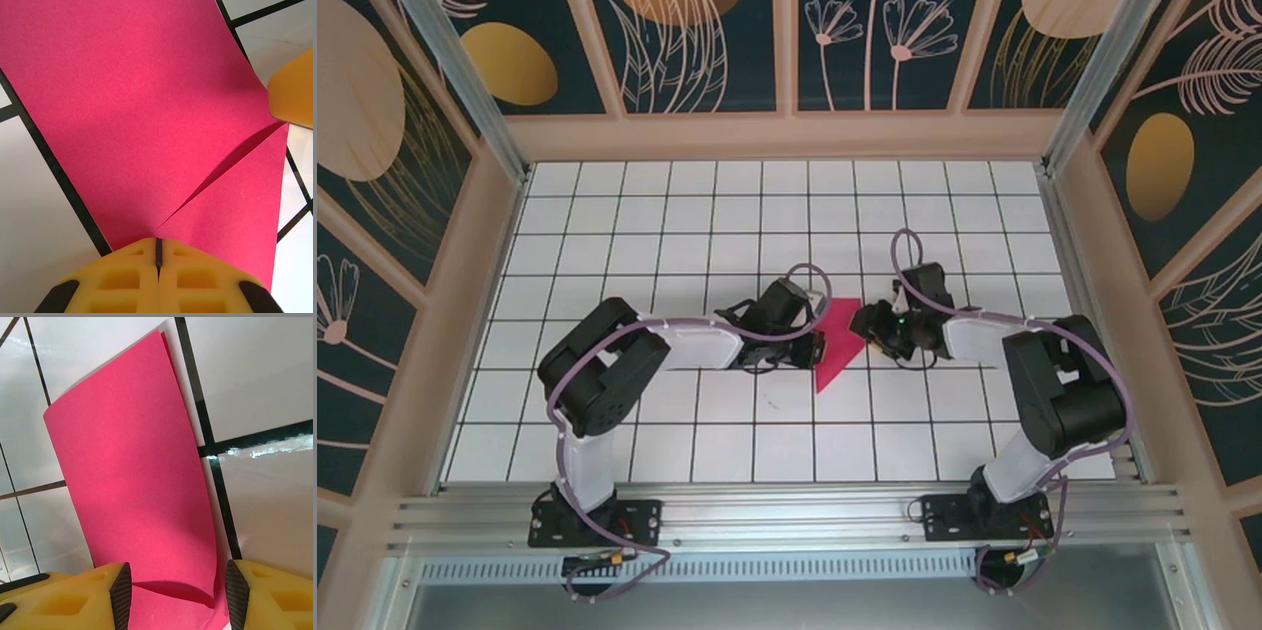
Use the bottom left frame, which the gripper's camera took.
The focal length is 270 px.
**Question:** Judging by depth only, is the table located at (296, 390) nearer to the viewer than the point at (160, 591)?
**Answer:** yes

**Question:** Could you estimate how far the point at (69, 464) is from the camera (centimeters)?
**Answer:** 15.6 centimeters

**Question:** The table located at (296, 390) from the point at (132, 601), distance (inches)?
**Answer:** 5.0 inches

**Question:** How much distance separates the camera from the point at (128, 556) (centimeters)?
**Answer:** 13.7 centimeters

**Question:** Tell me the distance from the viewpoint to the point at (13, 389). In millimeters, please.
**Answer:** 187 millimeters

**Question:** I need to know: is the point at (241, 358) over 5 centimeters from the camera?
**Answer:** yes

